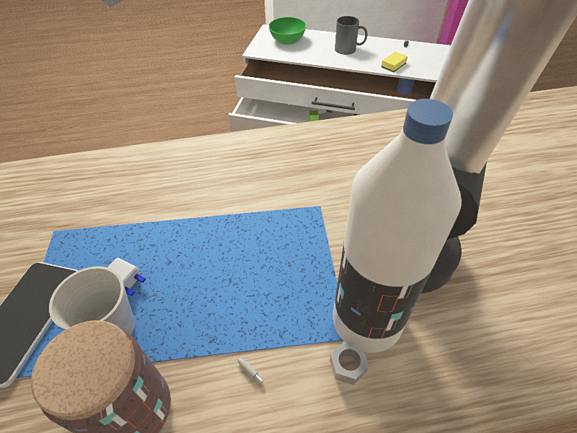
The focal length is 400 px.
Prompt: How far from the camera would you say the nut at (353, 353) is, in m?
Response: 0.473 meters

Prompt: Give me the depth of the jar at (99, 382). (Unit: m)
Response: 0.333 meters

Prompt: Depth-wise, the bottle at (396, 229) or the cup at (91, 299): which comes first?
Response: the bottle

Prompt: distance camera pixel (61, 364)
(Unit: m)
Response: 0.343 meters

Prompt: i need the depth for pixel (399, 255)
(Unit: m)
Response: 0.328 meters

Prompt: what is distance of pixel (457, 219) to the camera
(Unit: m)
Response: 0.419 meters

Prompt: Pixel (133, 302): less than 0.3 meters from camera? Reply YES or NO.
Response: NO

